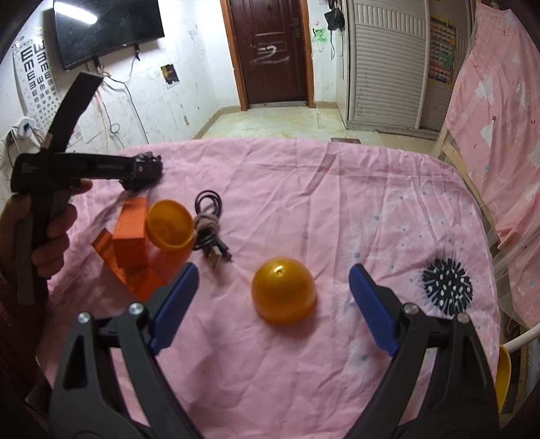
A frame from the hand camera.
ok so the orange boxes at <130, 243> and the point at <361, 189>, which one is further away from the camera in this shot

The point at <361, 189>

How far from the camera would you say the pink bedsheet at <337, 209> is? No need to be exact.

165 mm

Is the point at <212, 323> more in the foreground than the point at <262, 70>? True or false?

True

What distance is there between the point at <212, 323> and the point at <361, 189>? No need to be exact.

161 mm

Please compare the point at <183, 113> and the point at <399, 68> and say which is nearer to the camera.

The point at <399, 68>

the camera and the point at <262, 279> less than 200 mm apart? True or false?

True

